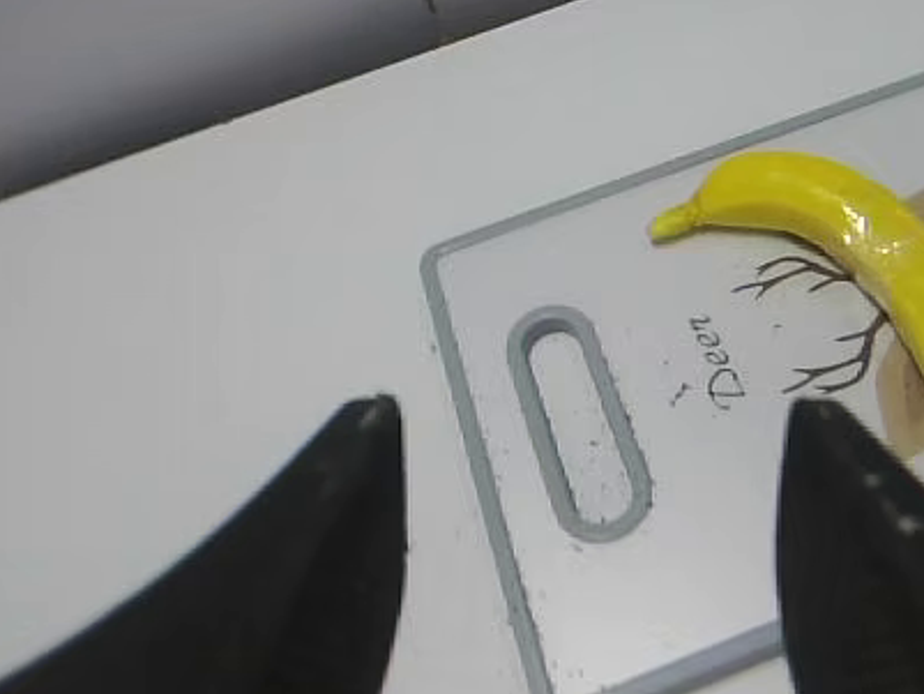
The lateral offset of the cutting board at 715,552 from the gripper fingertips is 5.1 cm right.
